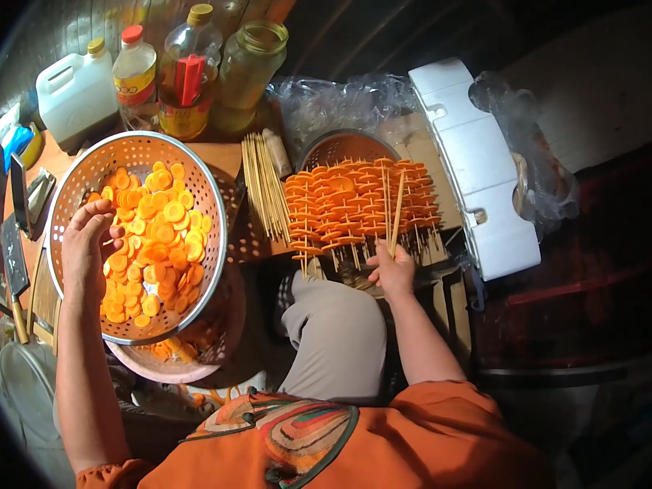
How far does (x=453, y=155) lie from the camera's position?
50.4 cm

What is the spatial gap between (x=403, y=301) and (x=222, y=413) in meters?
0.33

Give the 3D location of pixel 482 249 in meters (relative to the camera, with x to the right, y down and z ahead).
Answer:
(0.356, 0.015, 0.494)

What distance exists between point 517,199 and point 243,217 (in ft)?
2.01

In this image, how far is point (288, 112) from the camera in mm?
592

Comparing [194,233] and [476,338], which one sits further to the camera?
[476,338]

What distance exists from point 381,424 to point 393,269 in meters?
0.27

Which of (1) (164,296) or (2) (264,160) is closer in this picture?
(1) (164,296)

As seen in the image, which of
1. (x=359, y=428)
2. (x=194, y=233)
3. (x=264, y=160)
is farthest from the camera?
(x=264, y=160)

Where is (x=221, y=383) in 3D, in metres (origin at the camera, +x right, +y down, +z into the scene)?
(-0.318, 0.416, 0.621)

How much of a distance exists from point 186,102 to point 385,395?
2.122 ft

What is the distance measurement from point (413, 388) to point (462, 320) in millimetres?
583

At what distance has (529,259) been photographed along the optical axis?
1.434 feet

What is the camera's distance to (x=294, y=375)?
1.289 feet

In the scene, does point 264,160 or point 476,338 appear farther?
point 476,338

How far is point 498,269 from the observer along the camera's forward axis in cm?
47.7

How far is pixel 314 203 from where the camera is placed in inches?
19.97

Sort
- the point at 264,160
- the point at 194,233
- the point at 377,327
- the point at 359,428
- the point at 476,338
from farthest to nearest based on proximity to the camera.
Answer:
the point at 476,338
the point at 264,160
the point at 194,233
the point at 377,327
the point at 359,428

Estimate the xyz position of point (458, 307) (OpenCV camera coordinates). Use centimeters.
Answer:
(46.1, 22.6, 77.7)

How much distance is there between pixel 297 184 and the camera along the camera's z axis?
513 millimetres

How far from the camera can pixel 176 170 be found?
38.8cm

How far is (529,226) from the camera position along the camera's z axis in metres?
0.43

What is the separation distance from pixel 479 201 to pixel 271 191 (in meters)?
0.47
